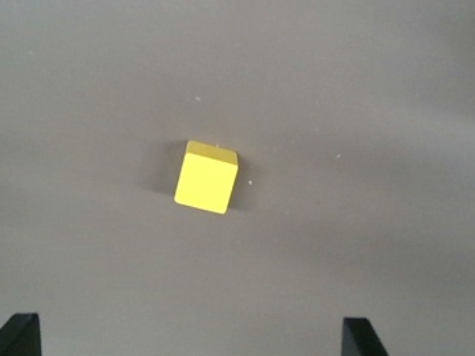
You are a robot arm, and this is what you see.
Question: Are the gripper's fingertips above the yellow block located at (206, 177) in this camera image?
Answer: no

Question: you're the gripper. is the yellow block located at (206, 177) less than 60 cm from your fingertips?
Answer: yes

